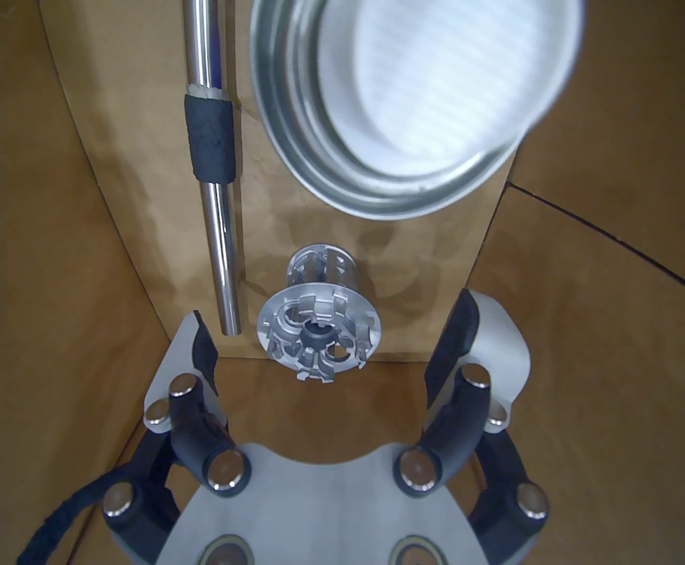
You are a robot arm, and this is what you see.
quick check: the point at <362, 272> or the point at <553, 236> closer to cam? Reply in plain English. Between the point at <553, 236> and the point at <362, 272>, the nearer to the camera turns out to be the point at <553, 236>.
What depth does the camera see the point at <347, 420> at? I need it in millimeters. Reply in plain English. The camera sees the point at <347, 420> at a depth of 181 mm.
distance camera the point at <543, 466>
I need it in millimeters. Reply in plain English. The camera is separated from the point at <543, 466> by 108 mm.
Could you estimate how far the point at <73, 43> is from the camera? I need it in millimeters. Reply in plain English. From where the picture was taken, the point at <73, 43> is about 100 mm away.
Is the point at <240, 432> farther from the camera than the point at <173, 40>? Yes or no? yes
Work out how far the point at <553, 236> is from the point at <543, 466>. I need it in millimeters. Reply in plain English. Going straight from the point at <553, 236> to the point at <543, 466> covers 103 mm.
